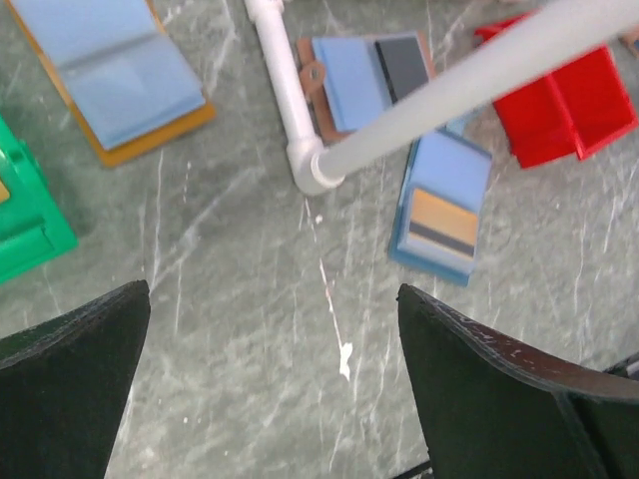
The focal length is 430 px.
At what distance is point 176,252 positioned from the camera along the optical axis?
13.77 inches

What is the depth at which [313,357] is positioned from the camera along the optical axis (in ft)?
1.279

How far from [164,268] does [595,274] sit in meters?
0.531

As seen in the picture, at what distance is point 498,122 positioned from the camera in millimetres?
532

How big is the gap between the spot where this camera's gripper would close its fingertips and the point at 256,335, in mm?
234

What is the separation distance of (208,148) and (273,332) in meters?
0.172

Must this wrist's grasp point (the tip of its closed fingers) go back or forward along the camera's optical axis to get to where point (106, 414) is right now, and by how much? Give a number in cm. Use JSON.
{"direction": "back", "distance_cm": 3.7}

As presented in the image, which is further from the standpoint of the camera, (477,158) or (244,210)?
(477,158)

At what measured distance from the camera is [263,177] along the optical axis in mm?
391

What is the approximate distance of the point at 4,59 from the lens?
31.2 cm

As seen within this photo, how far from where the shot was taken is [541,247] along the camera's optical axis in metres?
0.535

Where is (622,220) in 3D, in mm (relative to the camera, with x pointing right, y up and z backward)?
(411, 26, -612)

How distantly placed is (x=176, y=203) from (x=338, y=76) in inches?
7.96

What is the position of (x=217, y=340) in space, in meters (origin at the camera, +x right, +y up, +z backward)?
(-0.086, -0.085, -0.355)

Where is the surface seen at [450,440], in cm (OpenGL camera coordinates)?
(3.1, -4.7, -10.2)

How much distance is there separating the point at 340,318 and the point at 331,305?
0.050ft

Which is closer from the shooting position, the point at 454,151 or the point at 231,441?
the point at 231,441

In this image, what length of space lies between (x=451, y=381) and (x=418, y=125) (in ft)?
0.617

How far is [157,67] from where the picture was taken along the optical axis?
35.2 cm

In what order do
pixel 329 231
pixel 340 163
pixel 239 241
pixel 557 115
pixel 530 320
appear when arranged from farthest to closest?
pixel 530 320 → pixel 557 115 → pixel 329 231 → pixel 239 241 → pixel 340 163

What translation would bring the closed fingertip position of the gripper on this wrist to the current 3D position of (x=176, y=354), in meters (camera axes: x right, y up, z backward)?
(-0.099, -0.075, -0.191)

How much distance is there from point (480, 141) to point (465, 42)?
12.3cm

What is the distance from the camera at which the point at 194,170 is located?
1.198 ft

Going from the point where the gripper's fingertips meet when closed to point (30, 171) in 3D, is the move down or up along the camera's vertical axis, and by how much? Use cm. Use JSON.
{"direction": "up", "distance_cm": 6.0}

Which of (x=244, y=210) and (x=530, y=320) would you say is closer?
(x=244, y=210)

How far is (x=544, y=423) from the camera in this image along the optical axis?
6.6 cm

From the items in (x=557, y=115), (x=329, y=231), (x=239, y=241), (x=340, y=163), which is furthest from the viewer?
(x=557, y=115)
